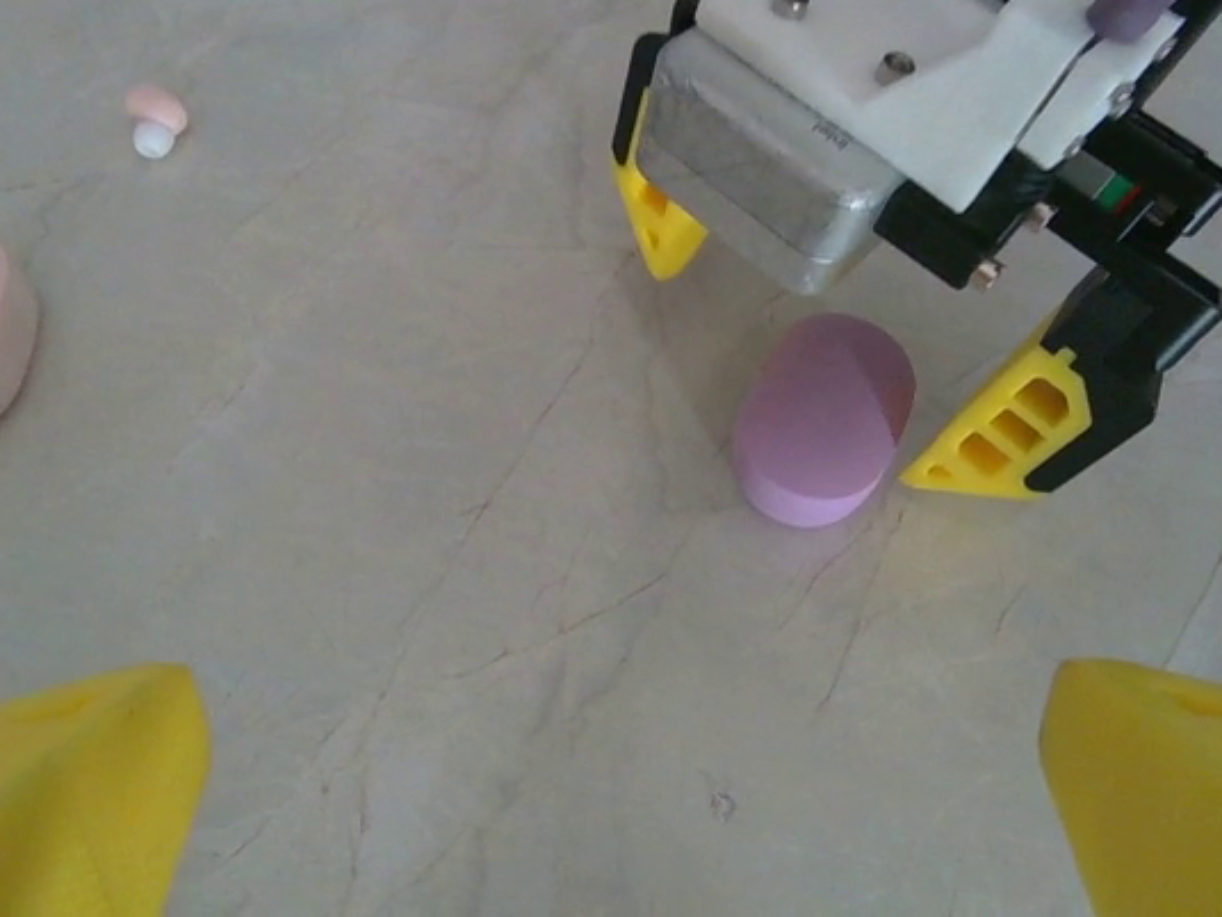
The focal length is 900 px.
Which way should the camera pan to push the pink earbud near column 153, row 117 out of the frame as quickly as possible: left or right?
A: right
B: left
Answer: A
For someone facing the lens head-on, which arm, left or right, could reach the pink earbud near column 153, row 117 without crossing their body?
A: right
B: left
Answer: A
